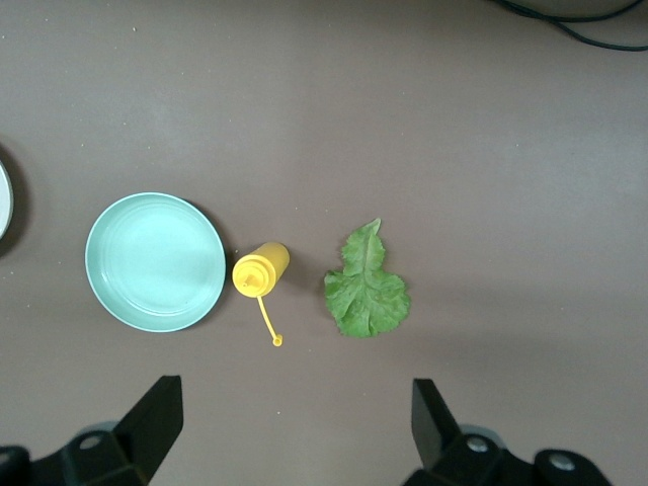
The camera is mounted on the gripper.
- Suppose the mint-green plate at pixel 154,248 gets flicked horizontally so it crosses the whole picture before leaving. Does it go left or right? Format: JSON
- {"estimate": "right"}
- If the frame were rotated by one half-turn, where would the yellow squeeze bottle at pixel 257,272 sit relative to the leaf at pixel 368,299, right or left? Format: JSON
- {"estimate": "right"}
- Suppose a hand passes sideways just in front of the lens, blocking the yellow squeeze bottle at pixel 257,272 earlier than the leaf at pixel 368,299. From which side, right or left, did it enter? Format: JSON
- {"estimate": "left"}
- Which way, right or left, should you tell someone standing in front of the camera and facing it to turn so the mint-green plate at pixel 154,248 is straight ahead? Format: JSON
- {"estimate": "right"}
